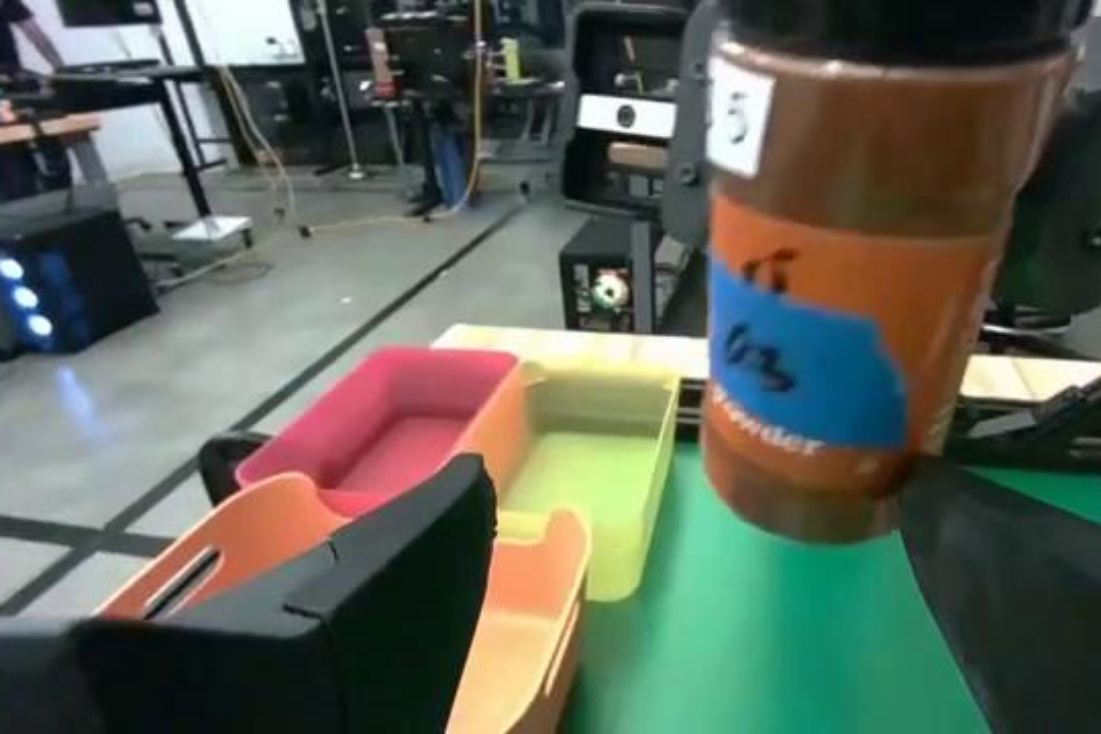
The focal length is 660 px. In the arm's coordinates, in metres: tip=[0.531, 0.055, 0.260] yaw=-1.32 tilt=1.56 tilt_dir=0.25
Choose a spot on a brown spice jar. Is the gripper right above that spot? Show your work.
Brown spice jar: at (873, 306)
Going straight down, the gripper lands at: (697, 487)
Offset right in the image ≈ 0.023 m
Offset up in the image ≈ -0.009 m, after correcting for the viewing angle (in raw pixels, the point is above the landing spot)
Image right, in the arm's axes = (cos(yaw), sin(yaw)) = (cos(-1.32), sin(-1.32)) = (0.248, -0.969)
Image up, in the arm's axes = (-sin(yaw), cos(yaw)) = (0.969, 0.248)
Move = offset right · image right + offset up · image up = 0.023 · (0.248, -0.969) + (-0.009) · (0.969, 0.248) = (-0.003, -0.025) m
New position = tip + move = (0.531, 0.055) + (-0.003, -0.025) = (0.528, 0.030) m
Length of the move = √((-0.003)² + (-0.025)²) = 0.025 m
Lined up (within 0.02 m)? 0.025 ≥ 0.02, so no
